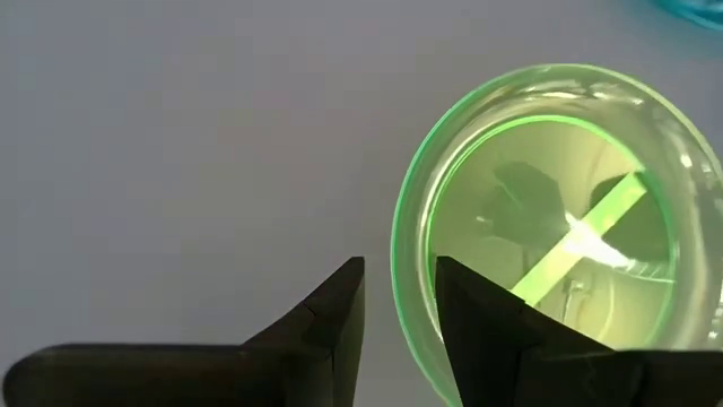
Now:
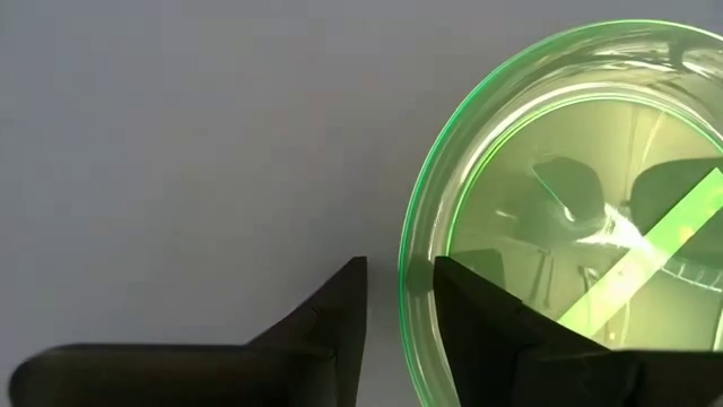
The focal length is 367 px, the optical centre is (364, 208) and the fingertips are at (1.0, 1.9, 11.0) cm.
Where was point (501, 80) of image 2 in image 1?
[464, 108]
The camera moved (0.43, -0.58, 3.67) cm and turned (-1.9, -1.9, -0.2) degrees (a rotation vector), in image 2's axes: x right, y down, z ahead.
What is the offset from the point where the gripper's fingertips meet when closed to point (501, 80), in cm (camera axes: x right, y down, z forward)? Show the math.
Match in image 1: (464, 108)
Lens distortion: small
Without the rotation = (464, 108) rotated by (1.9, 1.9, 0.2) degrees = (479, 94)
Parallax in x = 479 − 501 = -22 px
Pixels from centre = 479 − 364 = 115 px
Depth = (focal length × move right − pixels from centre × move ahead) / parallax = (367 × 0.43 − 115 × 3.67) / (-22) = (157.81 − 422.05) / (-22) = -264.24 / (-22) = 12.0 cm
Right of the camera = (x − centre x) × depth / focal length = (501 − 364) × 12.0 / 367 = 4.5 cm
Down from the camera = (y − centre y) × depth / focal length = (80 − 208) × 12.0 / 367 = -4.2 cm
Offset = (right, down, depth) − fingertips = (4.5, -4.2, 12.0) − (1.0, 1.9, 11.0) = (3.5, -6.1, 1.0) cm
Between the fingers? no
